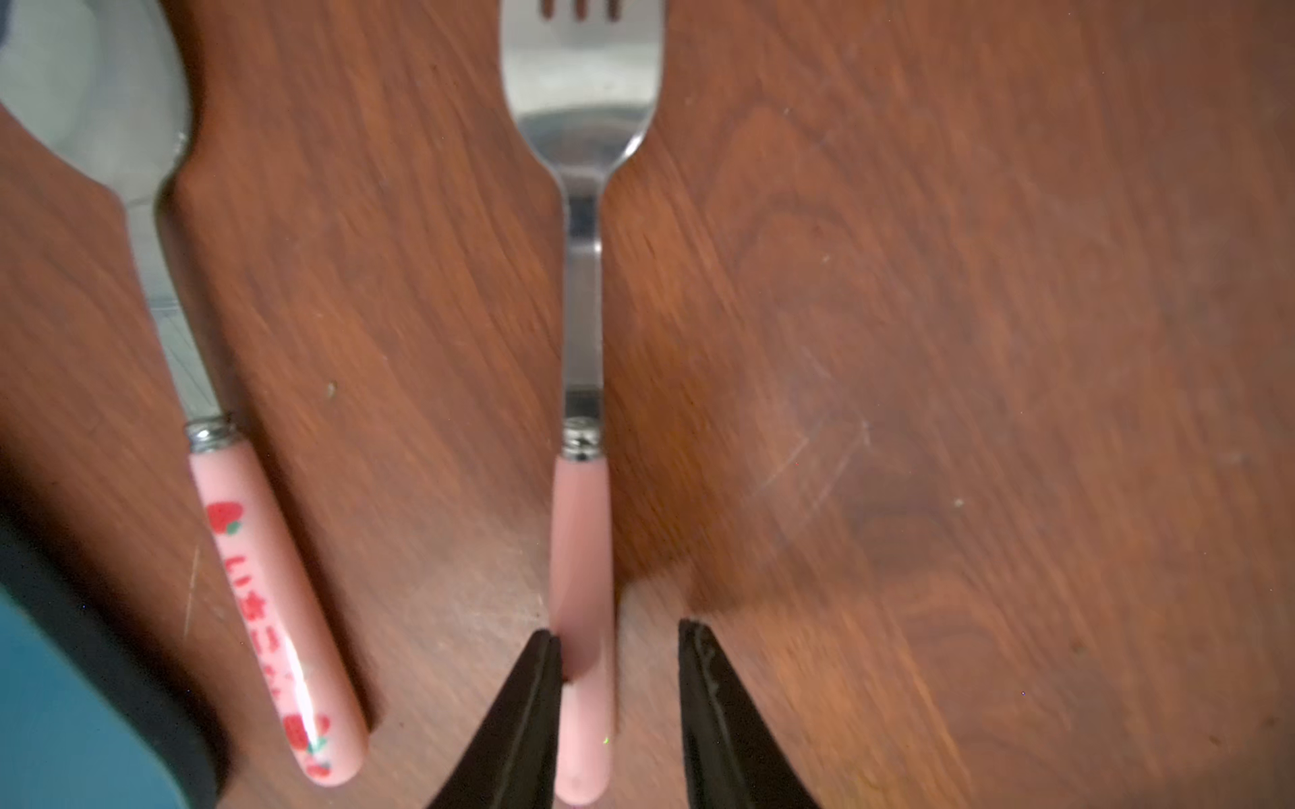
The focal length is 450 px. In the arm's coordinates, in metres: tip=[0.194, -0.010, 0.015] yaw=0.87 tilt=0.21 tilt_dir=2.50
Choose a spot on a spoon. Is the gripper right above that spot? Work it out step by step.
Spoon: at (92, 74)
Where the gripper would land: (630, 631)
Gap right in the picture ≈ -0.086 m
Gap up in the picture ≈ 0.100 m
Picture right, in the arm's axes = (cos(yaw), sin(yaw)) = (cos(0.87), sin(0.87)) = (0.645, 0.764)
Picture up, in the arm's axes = (-sin(yaw), cos(yaw)) = (-0.764, 0.645)
Move = gap right · picture right + gap up · picture up = -0.086 · (0.645, 0.764) + 0.100 · (-0.764, 0.645) = (-0.132, -0.001) m
Goal = tip + move = (0.194, -0.010) + (-0.132, -0.001) = (0.062, -0.011) m
Distance to move = √((-0.132)² + (-0.001)²) = 0.132 m
Lined up (within 0.02 m)? 0.132 ≥ 0.02, so no
